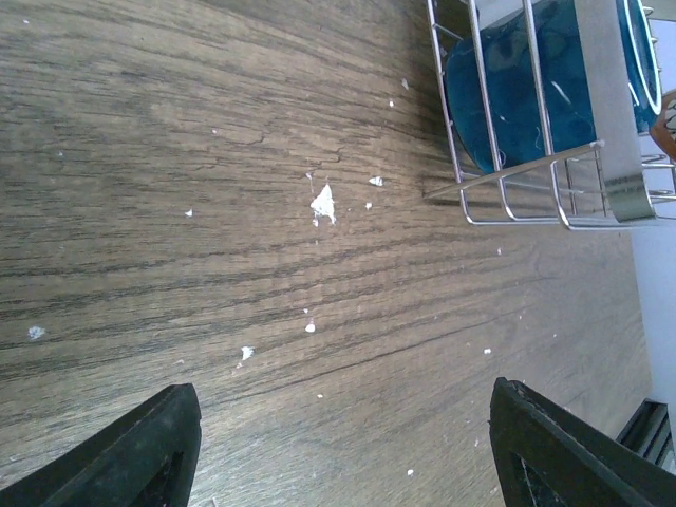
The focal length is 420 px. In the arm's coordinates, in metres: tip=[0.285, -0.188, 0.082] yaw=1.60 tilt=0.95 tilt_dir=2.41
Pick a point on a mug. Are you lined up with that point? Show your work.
Mug: pixel (528, 95)
Going straight down, the gripper lands at: (202, 383)
Gap right in the picture ~ 0.131 m
Gap up in the picture ~ 0.136 m
Picture right, in the arm's axes = (cos(yaw), sin(yaw)) = (cos(1.60), sin(1.60)) = (-0.029, 1.000)
Picture up, in the arm's axes = (-sin(yaw), cos(yaw)) = (-1.000, -0.029)
Move = gap right * picture right + gap up * picture up = 0.131 * (-0.029, 1.000) + 0.136 * (-1.000, -0.029) = (-0.140, 0.127) m
Target = tip + move = (0.285, -0.188) + (-0.140, 0.127) = (0.145, -0.061) m
Length of the move = sqrt((-0.140)**2 + 0.127**2) = 0.189 m
Lined up (within 0.02 m)? 0.189 >= 0.02, so no
